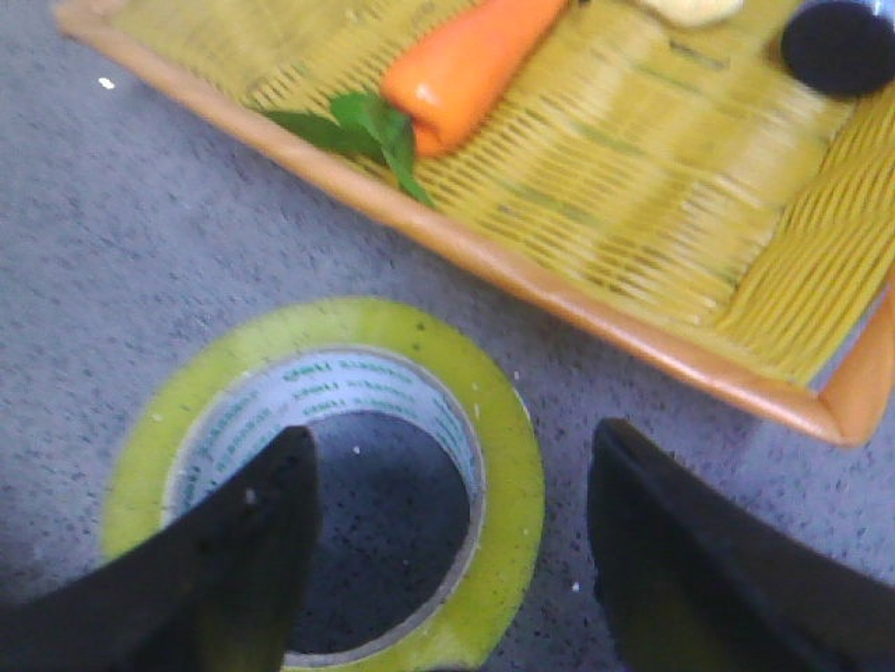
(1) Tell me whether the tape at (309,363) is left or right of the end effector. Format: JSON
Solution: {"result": "left"}
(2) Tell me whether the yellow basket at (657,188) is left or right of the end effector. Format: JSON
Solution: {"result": "right"}
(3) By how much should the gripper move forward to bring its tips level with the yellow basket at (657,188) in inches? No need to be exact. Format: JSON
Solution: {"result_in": 7}
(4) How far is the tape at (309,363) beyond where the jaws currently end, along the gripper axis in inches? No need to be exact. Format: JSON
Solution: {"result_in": 3}
